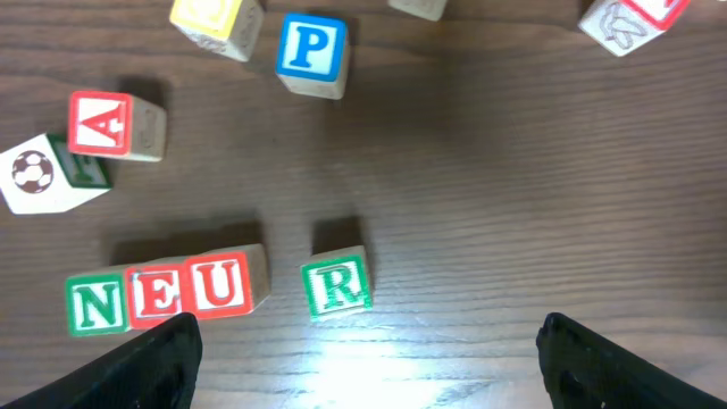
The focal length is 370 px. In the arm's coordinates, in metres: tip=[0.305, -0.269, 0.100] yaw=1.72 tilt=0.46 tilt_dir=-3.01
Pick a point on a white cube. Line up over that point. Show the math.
White cube: pixel (625, 23)
Spot straight below the gripper: (362, 278)
Offset right in the picture ≈ 0.126 m
Offset up in the picture ≈ 0.123 m
Picture right, in the arm's axes = (cos(yaw), sin(yaw)) = (cos(1.72), sin(1.72)) = (-0.149, 0.989)
Picture up, in the arm's axes = (-sin(yaw), cos(yaw)) = (-0.989, -0.149)
Move = offset right × picture right + offset up × picture up = 0.126 × (-0.149, 0.989) + 0.123 × (-0.989, -0.149) = (-0.140, 0.106) m
Target = tip + move = (0.305, -0.269) + (-0.140, 0.106) = (0.165, -0.163) m
Distance to move = √((-0.140)² + 0.106²) = 0.176 m
Lined up before the move (within 0.02 m)? 0.176 ≥ 0.02, so no
